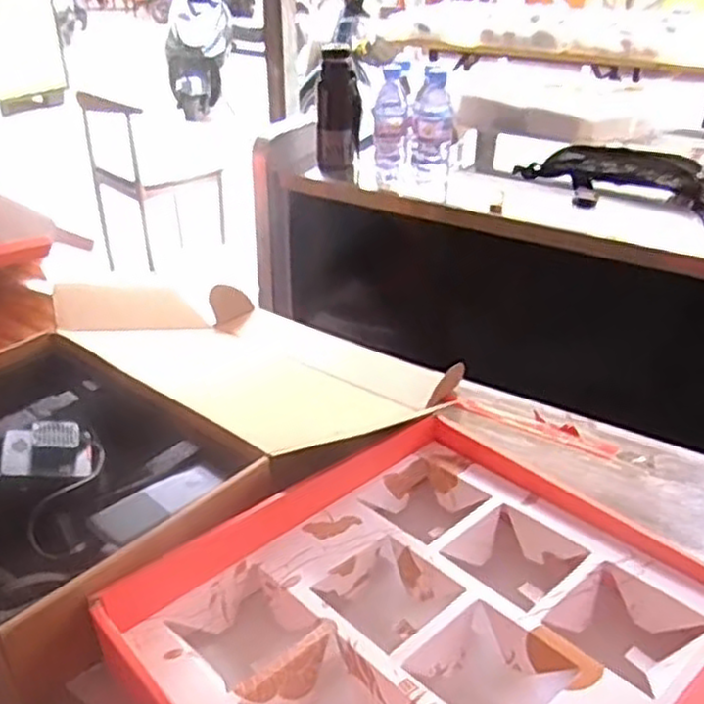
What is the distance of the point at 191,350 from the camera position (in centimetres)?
96.4

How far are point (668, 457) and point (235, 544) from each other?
46.4 centimetres

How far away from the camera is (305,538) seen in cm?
62.1

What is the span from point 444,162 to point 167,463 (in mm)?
838

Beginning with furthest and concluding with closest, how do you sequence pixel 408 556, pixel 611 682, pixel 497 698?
1. pixel 408 556
2. pixel 497 698
3. pixel 611 682

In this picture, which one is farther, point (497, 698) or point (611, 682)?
point (497, 698)

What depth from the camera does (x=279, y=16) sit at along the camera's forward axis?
2584 millimetres

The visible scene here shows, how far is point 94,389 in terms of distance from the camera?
0.778 metres

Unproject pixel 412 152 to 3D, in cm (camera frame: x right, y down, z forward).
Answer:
(10.5, -35.0, 132.2)

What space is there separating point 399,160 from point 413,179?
42mm

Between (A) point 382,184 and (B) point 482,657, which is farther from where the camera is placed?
(A) point 382,184

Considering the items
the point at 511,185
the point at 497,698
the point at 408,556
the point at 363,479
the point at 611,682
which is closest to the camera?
the point at 611,682

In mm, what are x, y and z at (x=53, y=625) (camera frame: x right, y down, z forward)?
(-211, 193, 506)

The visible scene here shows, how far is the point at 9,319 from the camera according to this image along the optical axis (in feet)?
3.521

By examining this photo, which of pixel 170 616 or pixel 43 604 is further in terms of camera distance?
pixel 170 616

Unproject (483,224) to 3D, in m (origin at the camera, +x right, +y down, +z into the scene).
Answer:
(0.214, -0.208, 1.233)

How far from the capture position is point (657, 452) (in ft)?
2.585

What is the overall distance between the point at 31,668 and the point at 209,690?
12.8 cm

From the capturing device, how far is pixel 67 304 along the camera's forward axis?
889 mm

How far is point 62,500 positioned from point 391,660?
31.2cm

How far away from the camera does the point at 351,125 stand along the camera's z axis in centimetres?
136.8

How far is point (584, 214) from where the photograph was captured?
1.236 m

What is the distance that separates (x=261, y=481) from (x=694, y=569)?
0.349m
